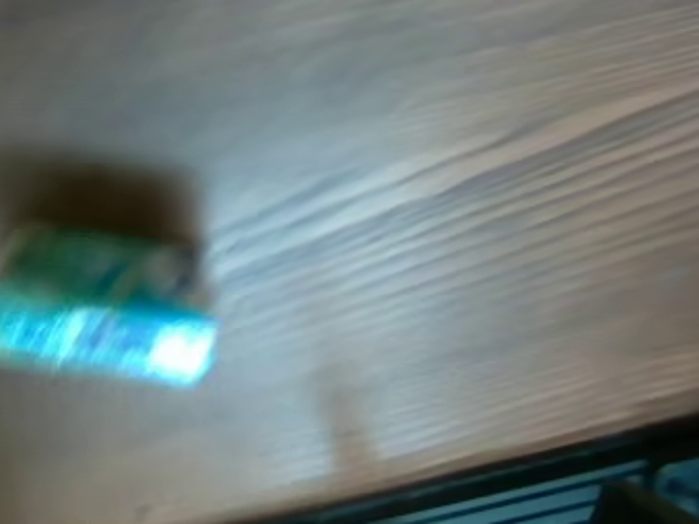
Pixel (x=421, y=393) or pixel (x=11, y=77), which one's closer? Pixel (x=11, y=77)
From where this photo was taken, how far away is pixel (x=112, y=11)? About 202 mm
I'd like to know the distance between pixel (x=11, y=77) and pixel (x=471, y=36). About 154 mm
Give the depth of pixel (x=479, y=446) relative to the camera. About 371 mm
